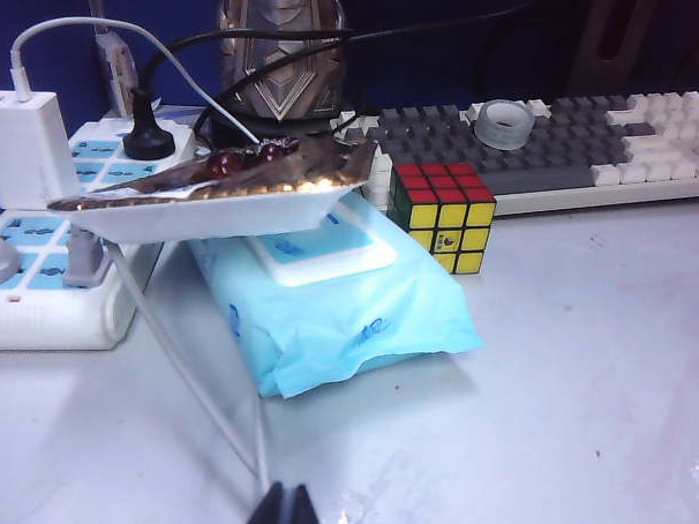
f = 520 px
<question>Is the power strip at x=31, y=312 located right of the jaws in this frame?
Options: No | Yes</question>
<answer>No</answer>
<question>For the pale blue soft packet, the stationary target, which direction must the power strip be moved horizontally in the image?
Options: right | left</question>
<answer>right</answer>
